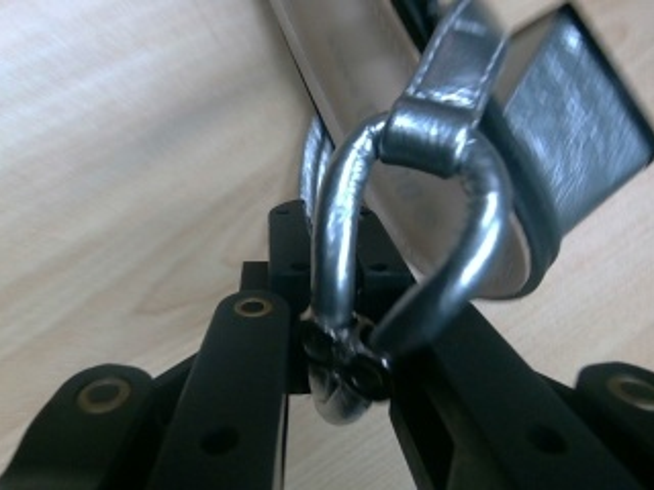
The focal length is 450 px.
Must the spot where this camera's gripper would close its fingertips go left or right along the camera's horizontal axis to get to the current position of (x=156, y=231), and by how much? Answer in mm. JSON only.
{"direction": "left", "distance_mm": 54}

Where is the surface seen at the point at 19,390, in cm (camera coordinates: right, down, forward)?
(-9.5, 4.5, 12.8)

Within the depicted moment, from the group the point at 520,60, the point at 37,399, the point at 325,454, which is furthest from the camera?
the point at 325,454

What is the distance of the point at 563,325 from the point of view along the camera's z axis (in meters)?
0.17

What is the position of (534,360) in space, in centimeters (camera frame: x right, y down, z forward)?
(7.7, 4.3, 17.3)

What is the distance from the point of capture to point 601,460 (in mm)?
51

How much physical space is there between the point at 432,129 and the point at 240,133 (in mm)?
88

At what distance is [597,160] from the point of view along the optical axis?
11.4 centimetres

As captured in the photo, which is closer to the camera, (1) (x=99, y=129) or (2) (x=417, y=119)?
(2) (x=417, y=119)

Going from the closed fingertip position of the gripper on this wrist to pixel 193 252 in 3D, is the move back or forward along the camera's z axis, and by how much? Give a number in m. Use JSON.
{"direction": "forward", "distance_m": 0.028}

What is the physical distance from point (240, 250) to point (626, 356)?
156 mm

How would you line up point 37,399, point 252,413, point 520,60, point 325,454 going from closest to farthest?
point 252,413 → point 520,60 → point 37,399 → point 325,454

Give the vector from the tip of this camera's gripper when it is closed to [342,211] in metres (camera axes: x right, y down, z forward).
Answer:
(0.003, -0.008, -0.039)

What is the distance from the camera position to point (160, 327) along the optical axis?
13.8 centimetres

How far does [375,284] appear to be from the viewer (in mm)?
84

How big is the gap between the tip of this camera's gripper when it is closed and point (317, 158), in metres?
0.05

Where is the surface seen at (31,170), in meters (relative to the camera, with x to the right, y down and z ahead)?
(-0.090, -0.023, 0.127)

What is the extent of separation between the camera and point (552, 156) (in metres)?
0.11

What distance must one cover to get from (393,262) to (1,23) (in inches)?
5.34

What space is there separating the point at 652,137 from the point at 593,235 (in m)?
0.07

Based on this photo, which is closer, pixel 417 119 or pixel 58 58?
pixel 417 119

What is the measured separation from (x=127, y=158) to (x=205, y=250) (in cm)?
3.8

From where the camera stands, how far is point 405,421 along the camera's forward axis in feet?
0.25

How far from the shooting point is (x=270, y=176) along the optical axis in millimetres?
146

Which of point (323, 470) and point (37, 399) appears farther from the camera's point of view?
point (323, 470)

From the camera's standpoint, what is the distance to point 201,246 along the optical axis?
0.14 metres

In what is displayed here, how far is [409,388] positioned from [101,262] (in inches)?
4.09
